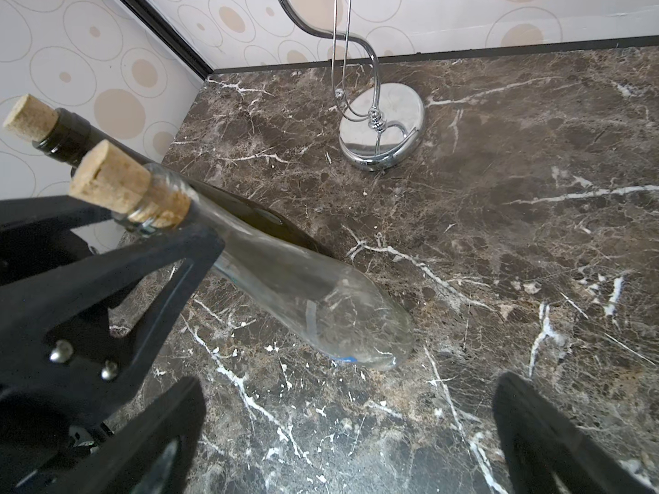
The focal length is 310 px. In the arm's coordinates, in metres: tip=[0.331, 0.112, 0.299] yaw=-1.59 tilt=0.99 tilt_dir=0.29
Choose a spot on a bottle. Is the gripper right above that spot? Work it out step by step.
Bottle: pixel (59, 132)
Where the gripper would land: (461, 385)
Offset right in the picture ≈ -0.167 m
Offset up in the picture ≈ 0.121 m
Picture right, in the arm's axes = (cos(yaw), sin(yaw)) = (cos(-1.59), sin(-1.59)) = (-0.019, -1.000)
Picture up, in the arm's axes = (-sin(yaw), cos(yaw)) = (1.000, -0.019)
Move = offset right × picture right + offset up × picture up = -0.167 × (-0.019, -1.000) + 0.121 × (1.000, -0.019) = (0.124, 0.165) m
Target = tip + move = (0.331, 0.112) + (0.124, 0.165) = (0.455, 0.277) m
Length of the move = √(0.124² + 0.165²) = 0.206 m
Lined up (within 0.02 m)? 0.206 ≥ 0.02, so no
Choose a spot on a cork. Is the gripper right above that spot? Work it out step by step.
Cork: pixel (111, 181)
Where the gripper would land: (461, 385)
Offset right in the picture ≈ -0.093 m
Offset up in the picture ≈ 0.071 m
Picture right, in the arm's axes = (cos(yaw), sin(yaw)) = (cos(-1.59), sin(-1.59)) = (-0.019, -1.000)
Picture up, in the arm's axes = (-sin(yaw), cos(yaw)) = (1.000, -0.019)
Move = offset right × picture right + offset up × picture up = -0.093 × (-0.019, -1.000) + 0.071 × (1.000, -0.019) = (0.073, 0.092) m
Target = tip + move = (0.331, 0.112) + (0.073, 0.092) = (0.404, 0.204) m
Length of the move = √(0.073² + 0.092²) = 0.117 m
Lined up (within 0.02 m)? 0.117 ≥ 0.02, so no
